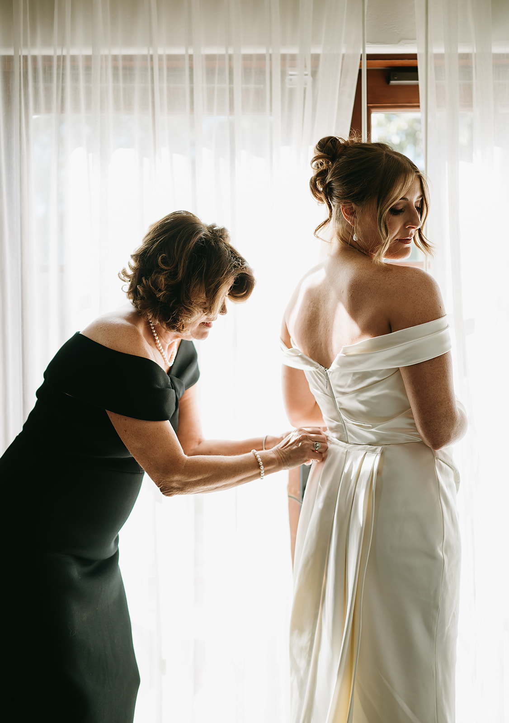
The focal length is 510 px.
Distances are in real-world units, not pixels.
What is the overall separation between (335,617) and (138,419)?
0.68 m

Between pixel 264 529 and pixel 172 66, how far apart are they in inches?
63.4

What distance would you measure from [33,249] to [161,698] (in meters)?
1.62

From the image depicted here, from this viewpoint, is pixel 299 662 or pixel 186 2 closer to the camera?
pixel 299 662

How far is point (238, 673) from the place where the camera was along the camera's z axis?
1.74m

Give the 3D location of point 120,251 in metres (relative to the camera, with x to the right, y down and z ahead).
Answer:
(-0.47, -0.39, 1.78)

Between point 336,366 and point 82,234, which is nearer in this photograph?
point 336,366

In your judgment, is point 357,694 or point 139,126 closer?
point 357,694

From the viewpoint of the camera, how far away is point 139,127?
1730 mm

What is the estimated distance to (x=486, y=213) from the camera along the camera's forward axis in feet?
5.57

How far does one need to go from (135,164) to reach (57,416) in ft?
3.13

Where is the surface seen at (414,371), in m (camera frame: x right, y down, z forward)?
(0.35, 0.02, 1.12)

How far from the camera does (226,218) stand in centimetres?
174

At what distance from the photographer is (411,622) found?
1165 millimetres

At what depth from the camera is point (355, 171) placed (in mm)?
1169

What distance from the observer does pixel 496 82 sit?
171 cm

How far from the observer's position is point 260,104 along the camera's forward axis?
1.71 meters

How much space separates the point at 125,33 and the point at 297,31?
0.57m

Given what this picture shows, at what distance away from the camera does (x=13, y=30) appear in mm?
1709

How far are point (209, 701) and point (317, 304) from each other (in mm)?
1478

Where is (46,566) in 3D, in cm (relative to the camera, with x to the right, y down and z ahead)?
(-50, 50, 124)
